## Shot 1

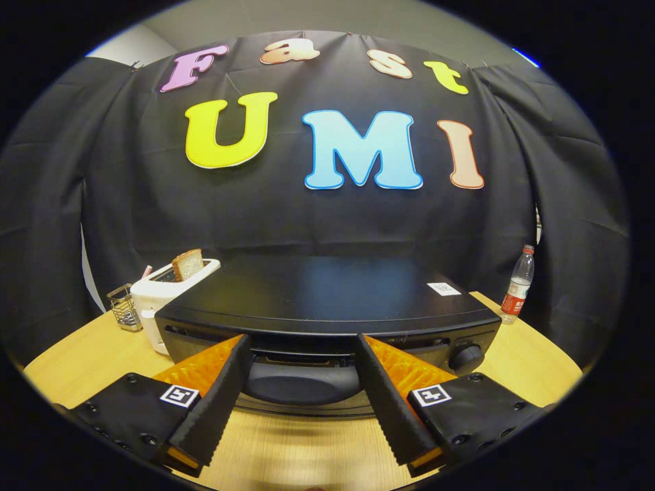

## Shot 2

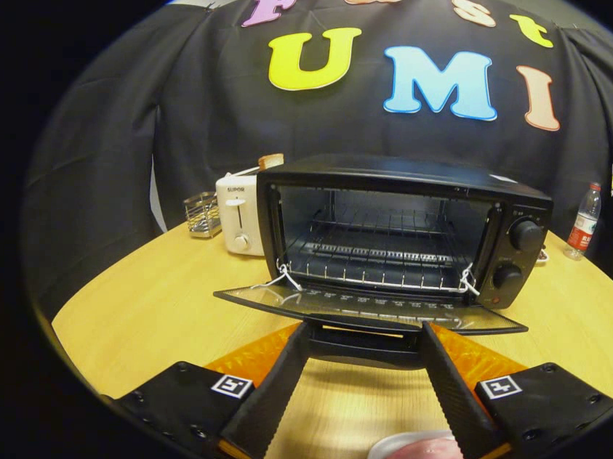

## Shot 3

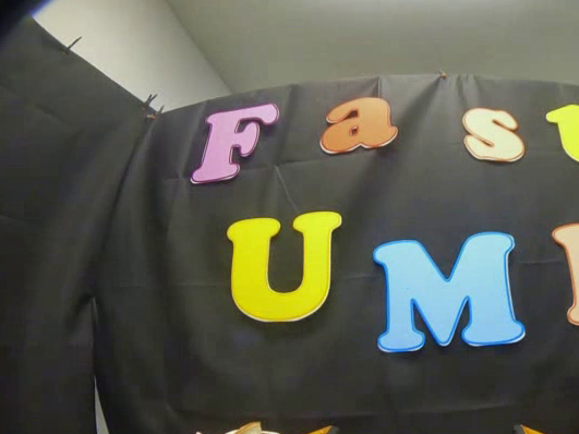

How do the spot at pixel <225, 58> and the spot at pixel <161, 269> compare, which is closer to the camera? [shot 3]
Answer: The spot at pixel <161, 269>
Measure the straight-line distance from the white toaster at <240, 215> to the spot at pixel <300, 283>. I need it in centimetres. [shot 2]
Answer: 17.1 cm
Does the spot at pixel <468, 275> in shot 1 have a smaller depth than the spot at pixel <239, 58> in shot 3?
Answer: Yes
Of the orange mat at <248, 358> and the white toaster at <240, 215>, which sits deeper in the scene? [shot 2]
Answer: The white toaster
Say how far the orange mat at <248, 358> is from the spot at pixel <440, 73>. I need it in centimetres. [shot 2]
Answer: 81.4 cm
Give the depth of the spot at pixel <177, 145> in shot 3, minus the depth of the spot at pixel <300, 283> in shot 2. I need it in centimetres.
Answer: 100.6 cm
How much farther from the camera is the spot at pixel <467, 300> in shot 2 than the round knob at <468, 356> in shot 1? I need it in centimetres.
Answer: 8.1 cm
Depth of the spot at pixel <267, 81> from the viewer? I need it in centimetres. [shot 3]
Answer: 282.8 cm
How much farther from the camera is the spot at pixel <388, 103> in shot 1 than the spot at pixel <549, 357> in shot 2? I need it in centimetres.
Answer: 46.1 cm
